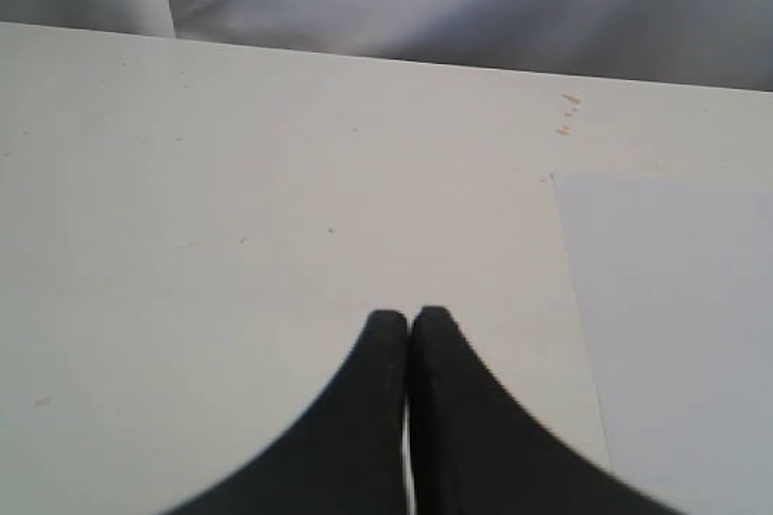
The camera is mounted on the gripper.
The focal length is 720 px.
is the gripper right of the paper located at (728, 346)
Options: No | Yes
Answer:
No
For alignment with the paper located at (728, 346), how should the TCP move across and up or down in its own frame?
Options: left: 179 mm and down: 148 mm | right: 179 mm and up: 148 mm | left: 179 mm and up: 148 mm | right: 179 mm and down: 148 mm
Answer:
right: 179 mm and down: 148 mm
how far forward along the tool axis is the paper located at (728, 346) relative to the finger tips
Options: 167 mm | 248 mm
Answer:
248 mm
